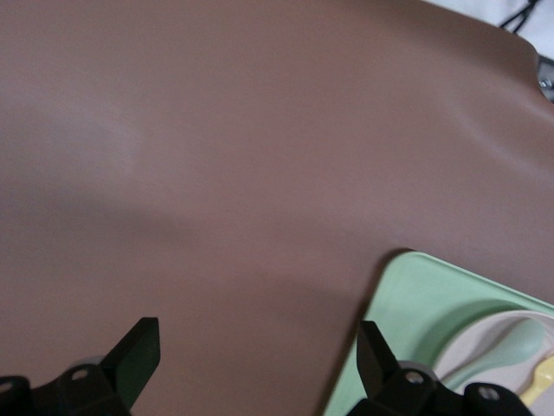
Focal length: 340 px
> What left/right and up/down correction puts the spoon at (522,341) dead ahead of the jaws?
right by 269 mm, down by 93 mm
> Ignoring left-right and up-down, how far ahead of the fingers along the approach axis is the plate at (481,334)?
193 mm
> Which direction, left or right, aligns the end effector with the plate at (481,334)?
right
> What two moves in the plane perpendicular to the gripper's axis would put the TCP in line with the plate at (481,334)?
right by 231 mm, down by 89 mm
